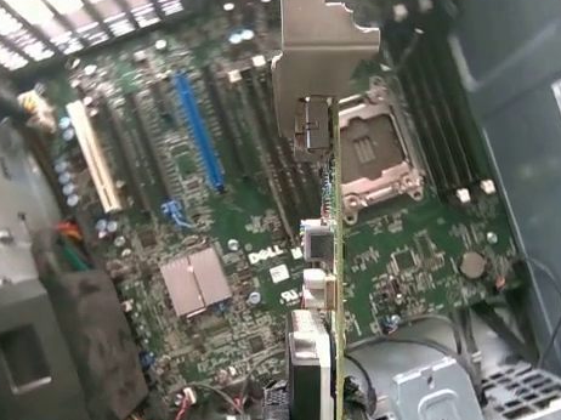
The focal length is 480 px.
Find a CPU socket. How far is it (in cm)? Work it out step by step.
Position in the image: (369, 145)
Edge pixels: (377, 79), (383, 200)
Size in pixels = sqrt((383 - 377)**2 + (200 - 79)**2) = 121 px
Actual size ~ 9.5 cm
Distance from the camera = focal length * actual size / size in pixels = 480 * 9.5 / 121 = 37.7 cm
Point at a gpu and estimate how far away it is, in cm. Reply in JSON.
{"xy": [312, 362], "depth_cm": 12.9}
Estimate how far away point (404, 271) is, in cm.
37.9
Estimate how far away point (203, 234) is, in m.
0.37
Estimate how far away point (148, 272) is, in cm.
37.2
